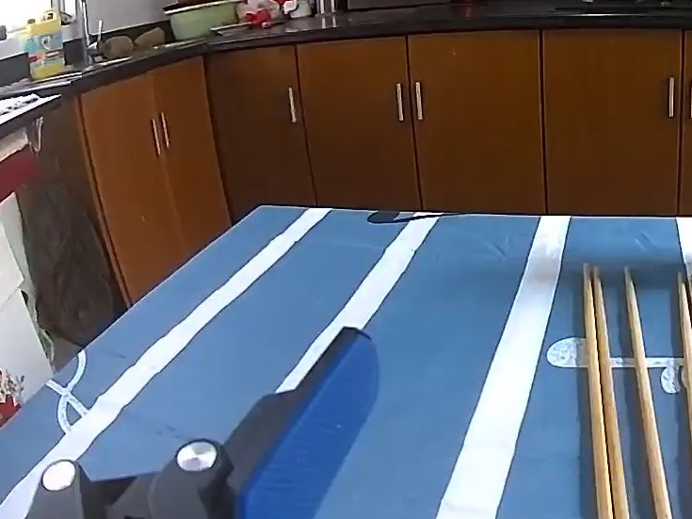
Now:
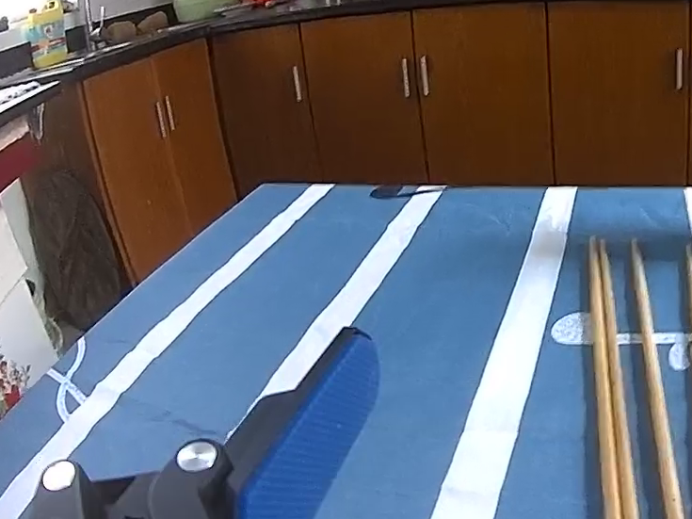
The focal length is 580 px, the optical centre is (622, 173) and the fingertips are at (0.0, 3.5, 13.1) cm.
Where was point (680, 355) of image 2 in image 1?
[671, 379]
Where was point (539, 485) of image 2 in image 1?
[536, 502]
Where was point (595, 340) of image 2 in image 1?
[589, 364]
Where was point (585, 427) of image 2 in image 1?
[579, 447]
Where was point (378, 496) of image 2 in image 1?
[379, 506]
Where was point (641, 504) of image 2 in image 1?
out of view
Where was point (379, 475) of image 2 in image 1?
[380, 485]
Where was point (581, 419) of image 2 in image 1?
[576, 439]
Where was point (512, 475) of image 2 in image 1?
[509, 491]
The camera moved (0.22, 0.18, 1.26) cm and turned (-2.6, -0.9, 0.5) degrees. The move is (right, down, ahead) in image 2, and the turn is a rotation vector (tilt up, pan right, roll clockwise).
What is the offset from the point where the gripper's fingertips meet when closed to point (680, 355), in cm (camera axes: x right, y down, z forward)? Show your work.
Same point in image 1: (671, 379)
Lens distortion: small
With the camera's turn undone = (671, 379) rotated by (2.6, 0.9, -0.5) degrees = (681, 350)
Disparity in y = 350 - 355 = -5 px, too small to triangulate
Estimated depth ~ 33.2 cm
Right of the camera ~ 3.4 cm
Down from the camera ~ 10.8 cm
Offset = (right, down, depth) - fingertips = (3.4, 10.8, 33.2) - (0.0, 3.5, 13.1) = (3.4, 7.3, 20.1) cm
Would the fingertips close on that exact spot? no
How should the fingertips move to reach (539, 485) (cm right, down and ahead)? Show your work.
Same point in image 1: (536, 502)
Lens distortion: too large to triangulate
Estimated depth ~ 23.9 cm
Right of the camera ~ -3.8 cm
Down from the camera ~ 14.5 cm
Offset = (right, down, depth) - fingertips = (-3.8, 14.5, 23.9) - (0.0, 3.5, 13.1) = (-3.8, 11.0, 10.8) cm
Would the fingertips close on that exact spot? no
